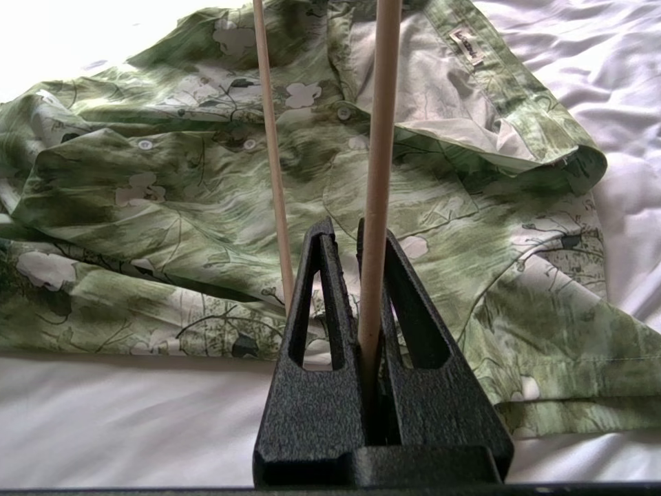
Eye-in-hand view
How far from the spot at (79,371) is the spot at (593,393)?
(1) 38 centimeters
(2) 63 centimeters
(3) 106 centimeters
(4) 22 centimeters

(1) 38 centimeters

What's the distance from my viewpoint to the spot at (512,367)?
(1) 31 centimeters
(2) 15 centimeters

(1) 31 centimeters

I'd like the distance from the camera to the spot at (522,412).
(1) 43 centimeters
(2) 30 centimeters

(2) 30 centimeters

